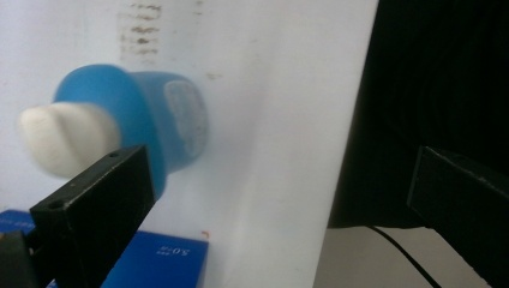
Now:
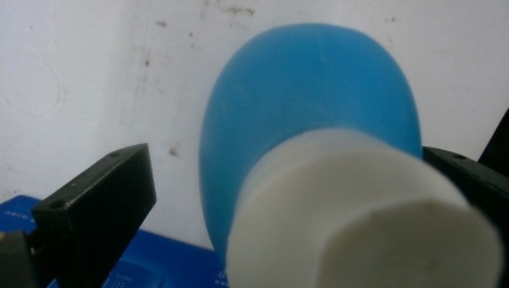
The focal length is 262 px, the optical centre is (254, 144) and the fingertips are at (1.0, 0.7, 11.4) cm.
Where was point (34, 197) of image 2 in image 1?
[20, 209]
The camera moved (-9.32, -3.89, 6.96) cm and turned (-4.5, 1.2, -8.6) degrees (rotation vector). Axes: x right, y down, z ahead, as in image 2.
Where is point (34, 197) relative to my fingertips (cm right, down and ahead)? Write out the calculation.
Same point in image 1: (20, 209)
Lens distortion: small
With the camera's turn undone = (20, 209) rotated by (4.5, -1.2, 8.6) degrees = (7, 152)
Shift in y = 152 - 197 = -45 px
Pixels from centre = 152 - 144 = 8 px
Depth = (focal length * move down - pixels from centre * move ahead) / shift = (262 * (-3.89) - 8 * 6.96) / (-45) = (-1019.18 - 55.68) / (-45) = -1074.86 / (-45) = 23.9 cm
Right of the camera: about -20.4 cm
Down from the camera: about 4.9 cm
From the fingertips = (right, down, depth) - fingertips = (-20.4, 4.9, 23.9) - (1.0, 0.7, 11.4) = (-21.4, 4.2, 12.5) cm
Would closing now pinch that exact spot? no
